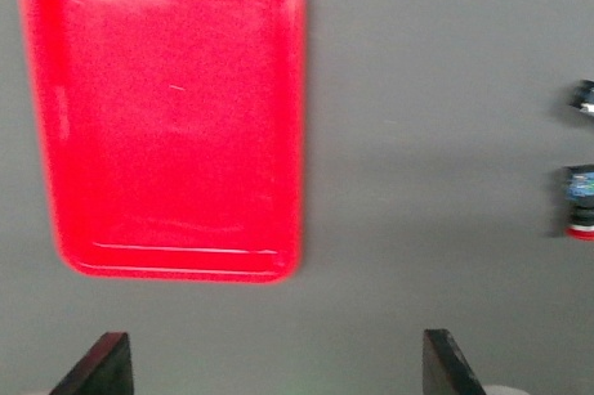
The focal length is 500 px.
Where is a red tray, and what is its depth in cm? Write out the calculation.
Pixel: (168, 61)
Edges: (37, 116), (300, 122)
Apparent size = √((300 − 37)² + (122 − 116)²) = 263 px
True size ≈ 27.0 cm
Depth = focal length × true size ÷ apparent size = 500 × 27.0 ÷ 263 = 51.3 cm
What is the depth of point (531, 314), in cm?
58.2
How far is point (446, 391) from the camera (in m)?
0.123
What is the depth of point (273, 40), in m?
0.499
